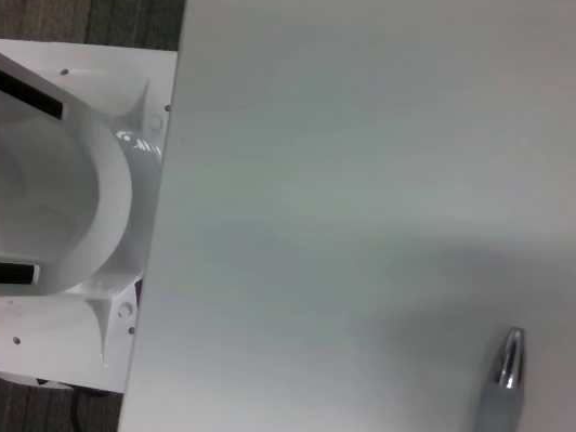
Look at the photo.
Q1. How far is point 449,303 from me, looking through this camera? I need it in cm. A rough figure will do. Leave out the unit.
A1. 19

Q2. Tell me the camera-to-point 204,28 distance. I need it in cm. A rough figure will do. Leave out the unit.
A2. 22

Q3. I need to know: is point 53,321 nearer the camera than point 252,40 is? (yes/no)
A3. no

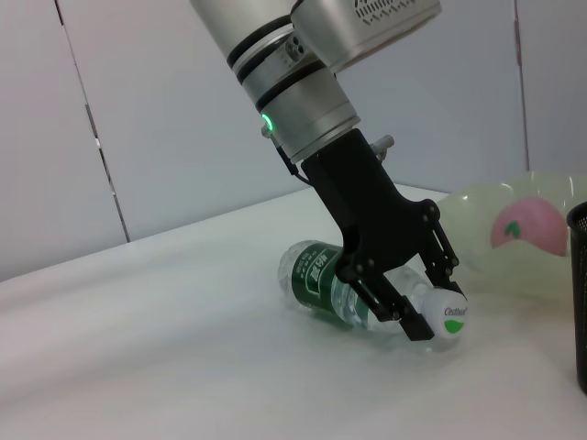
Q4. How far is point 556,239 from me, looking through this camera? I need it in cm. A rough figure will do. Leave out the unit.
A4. 49

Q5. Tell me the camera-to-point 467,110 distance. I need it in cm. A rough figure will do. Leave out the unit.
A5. 70

